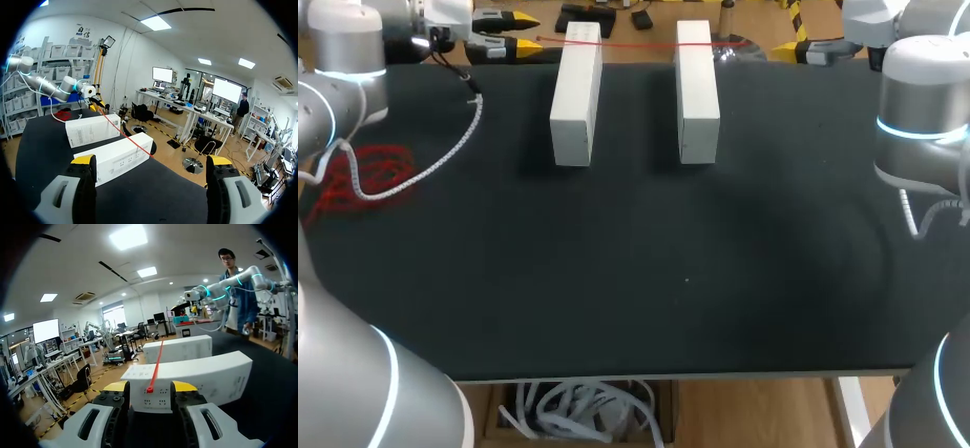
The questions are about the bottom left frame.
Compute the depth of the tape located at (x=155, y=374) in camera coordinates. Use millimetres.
roughly 171 mm
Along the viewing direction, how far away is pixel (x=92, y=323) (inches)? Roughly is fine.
roughly 90 in
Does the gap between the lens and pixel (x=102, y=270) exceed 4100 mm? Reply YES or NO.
NO
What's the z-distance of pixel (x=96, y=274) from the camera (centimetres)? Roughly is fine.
roughly 199 cm
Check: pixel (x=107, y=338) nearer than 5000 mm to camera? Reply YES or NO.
YES
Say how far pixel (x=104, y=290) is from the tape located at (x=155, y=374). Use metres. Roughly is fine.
roughly 4.27 m
